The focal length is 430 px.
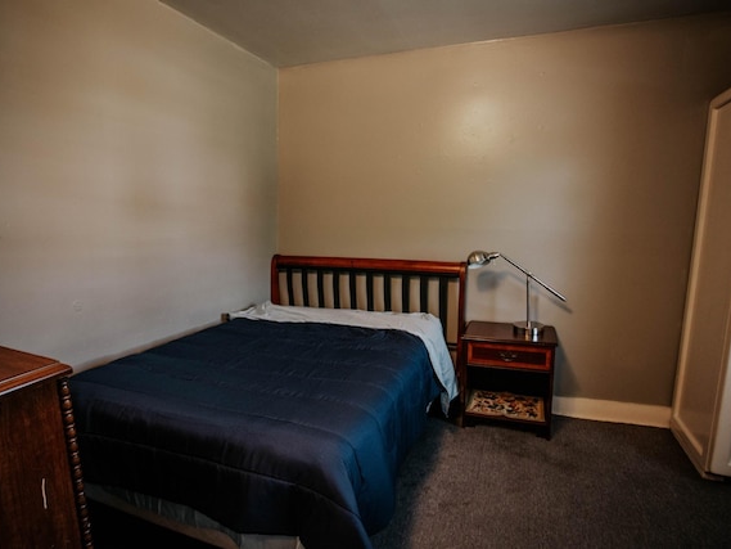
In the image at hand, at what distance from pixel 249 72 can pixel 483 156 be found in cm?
165

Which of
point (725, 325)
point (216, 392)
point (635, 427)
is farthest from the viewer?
point (635, 427)

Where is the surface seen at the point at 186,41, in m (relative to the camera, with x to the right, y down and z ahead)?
(-0.99, -1.29, 2.36)

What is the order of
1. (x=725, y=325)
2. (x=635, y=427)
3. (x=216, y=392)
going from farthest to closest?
1. (x=635, y=427)
2. (x=725, y=325)
3. (x=216, y=392)

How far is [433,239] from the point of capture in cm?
295

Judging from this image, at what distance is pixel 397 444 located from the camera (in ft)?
5.85

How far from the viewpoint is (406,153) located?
2.94 m

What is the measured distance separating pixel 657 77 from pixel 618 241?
92 cm

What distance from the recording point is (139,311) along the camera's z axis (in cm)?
218

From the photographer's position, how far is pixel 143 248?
2172mm

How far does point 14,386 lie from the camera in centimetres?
89

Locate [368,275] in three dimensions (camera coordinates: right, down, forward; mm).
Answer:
(15, 10, 3065)

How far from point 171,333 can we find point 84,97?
4.08 ft

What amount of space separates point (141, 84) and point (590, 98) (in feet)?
8.14

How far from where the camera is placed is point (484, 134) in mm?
2771

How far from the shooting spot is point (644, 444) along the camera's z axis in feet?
8.05

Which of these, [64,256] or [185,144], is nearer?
[64,256]

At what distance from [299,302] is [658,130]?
2507 mm

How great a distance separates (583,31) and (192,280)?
106 inches

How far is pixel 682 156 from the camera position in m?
2.47

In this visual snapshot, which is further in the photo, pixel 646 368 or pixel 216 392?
pixel 646 368

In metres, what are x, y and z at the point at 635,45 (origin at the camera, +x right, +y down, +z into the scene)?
(1.51, -1.29, 2.48)

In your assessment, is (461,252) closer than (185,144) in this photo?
No
